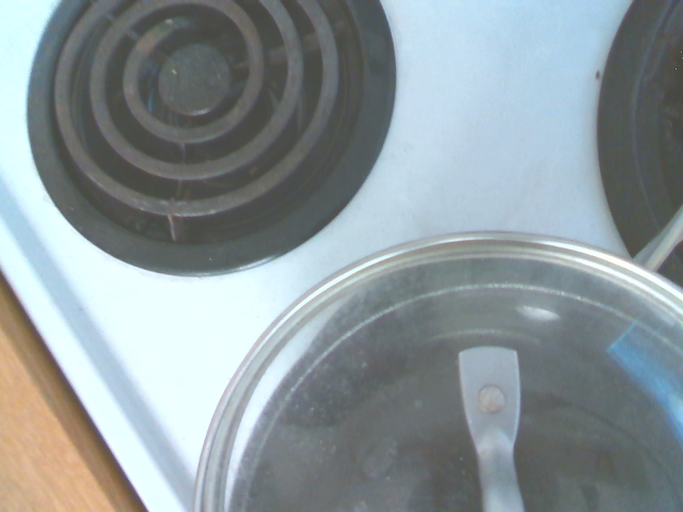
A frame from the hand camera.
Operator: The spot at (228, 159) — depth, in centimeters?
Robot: 29.5
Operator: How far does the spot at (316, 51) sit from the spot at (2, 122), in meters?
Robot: 0.161
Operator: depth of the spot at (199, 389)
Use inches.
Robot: 11.6
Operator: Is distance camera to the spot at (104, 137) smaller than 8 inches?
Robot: no
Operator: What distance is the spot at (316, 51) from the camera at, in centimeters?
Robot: 30.2
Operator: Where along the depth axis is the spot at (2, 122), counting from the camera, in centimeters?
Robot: 32.5
